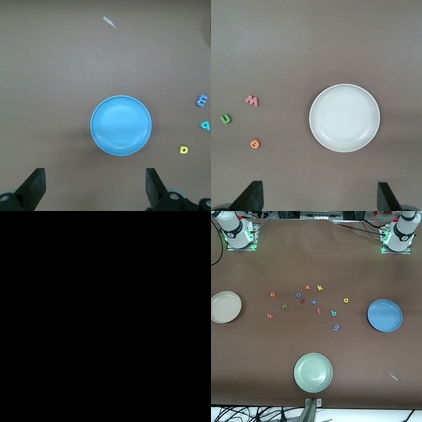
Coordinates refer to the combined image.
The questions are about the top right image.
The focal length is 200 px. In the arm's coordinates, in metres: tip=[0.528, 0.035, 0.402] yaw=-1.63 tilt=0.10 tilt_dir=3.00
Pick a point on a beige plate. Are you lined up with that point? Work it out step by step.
Beige plate: at (344, 118)
Where the gripper would land: (330, 106)
Gap right in the image ≈ 0.040 m
Gap up in the image ≈ -0.036 m
Image right, in the arm's axes = (cos(yaw), sin(yaw)) = (cos(-1.63), sin(-1.63)) = (-0.059, -0.998)
Image up, in the arm's axes = (-sin(yaw), cos(yaw)) = (0.998, -0.059)
Move = gap right × image right + gap up × image up = 0.040 × (-0.059, -0.998) + (-0.036) × (0.998, -0.059) = (-0.038, -0.038) m
Goal = tip + move = (0.528, 0.035) + (-0.038, -0.038) = (0.490, -0.003) m
Distance to move = √((-0.038)² + (-0.038)²) = 0.054 m
Lined up (within 0.02 m)? 0.054 ≥ 0.02, so no
